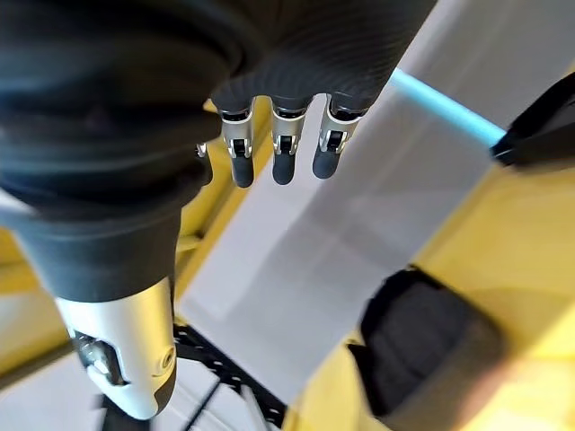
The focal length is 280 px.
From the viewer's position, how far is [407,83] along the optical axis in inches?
24.71

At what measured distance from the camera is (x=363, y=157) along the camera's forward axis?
670mm

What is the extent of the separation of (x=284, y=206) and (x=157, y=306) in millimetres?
675

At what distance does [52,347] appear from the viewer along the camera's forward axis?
1.348 ft

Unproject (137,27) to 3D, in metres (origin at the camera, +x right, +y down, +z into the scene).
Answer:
(-0.020, -0.030, 0.042)

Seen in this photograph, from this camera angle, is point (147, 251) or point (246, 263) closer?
point (147, 251)

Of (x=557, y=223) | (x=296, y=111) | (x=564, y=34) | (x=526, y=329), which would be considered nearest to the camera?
(x=296, y=111)

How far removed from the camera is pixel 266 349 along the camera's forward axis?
79.5cm

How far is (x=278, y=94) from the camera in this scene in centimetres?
9.1

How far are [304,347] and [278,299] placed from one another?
14.4 cm

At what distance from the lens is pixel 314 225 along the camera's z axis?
28.39 inches

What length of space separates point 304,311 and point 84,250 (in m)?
0.732

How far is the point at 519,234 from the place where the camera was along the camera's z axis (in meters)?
0.264

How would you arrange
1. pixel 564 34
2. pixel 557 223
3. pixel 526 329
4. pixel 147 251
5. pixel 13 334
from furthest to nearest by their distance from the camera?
pixel 564 34, pixel 13 334, pixel 557 223, pixel 526 329, pixel 147 251

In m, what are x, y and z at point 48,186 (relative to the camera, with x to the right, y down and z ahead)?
(-0.041, -0.008, 0.052)

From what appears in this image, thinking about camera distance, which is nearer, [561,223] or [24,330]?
[561,223]

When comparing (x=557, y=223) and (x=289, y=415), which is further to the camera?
(x=289, y=415)

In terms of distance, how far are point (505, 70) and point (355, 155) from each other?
32.3 cm

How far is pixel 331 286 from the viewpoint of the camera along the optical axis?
719mm

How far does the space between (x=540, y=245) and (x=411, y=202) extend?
42.2cm

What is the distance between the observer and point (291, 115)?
14.6 centimetres

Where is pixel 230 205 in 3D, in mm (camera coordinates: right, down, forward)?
(-76, -42, 497)

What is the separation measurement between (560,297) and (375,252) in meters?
0.478
